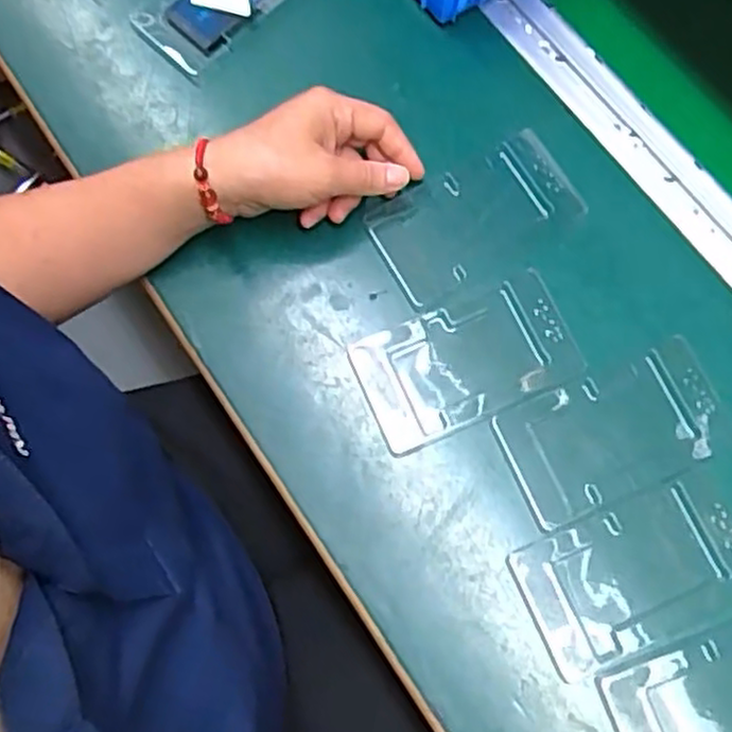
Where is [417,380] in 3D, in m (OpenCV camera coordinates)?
(0.031, 0.008, 0.469)

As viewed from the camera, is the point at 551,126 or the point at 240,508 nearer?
the point at 551,126

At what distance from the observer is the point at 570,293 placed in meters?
0.472

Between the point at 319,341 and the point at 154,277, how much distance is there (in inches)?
4.56

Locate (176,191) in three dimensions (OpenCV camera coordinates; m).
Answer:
(-0.108, -0.100, 0.439)

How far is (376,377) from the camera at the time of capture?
0.471 meters

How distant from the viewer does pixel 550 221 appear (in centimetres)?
48.5

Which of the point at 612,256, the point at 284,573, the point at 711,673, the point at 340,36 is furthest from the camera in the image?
the point at 284,573

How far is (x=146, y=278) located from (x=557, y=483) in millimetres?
283

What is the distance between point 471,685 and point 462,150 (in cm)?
32.4

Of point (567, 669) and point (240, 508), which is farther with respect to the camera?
point (240, 508)

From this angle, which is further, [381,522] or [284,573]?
[284,573]

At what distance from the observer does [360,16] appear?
1.761ft

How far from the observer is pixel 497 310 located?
472mm

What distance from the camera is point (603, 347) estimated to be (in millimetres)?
461

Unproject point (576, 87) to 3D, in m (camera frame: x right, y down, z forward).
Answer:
(0.146, -0.193, 0.523)

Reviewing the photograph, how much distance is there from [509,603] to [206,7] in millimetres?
443

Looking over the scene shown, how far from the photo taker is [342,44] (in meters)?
0.532

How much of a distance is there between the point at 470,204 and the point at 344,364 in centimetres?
13.3

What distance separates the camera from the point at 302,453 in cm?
46.2

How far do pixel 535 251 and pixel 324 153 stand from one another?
5.71 inches

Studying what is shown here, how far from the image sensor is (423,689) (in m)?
0.427

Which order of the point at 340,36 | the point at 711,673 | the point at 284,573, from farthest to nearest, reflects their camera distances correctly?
the point at 284,573
the point at 340,36
the point at 711,673
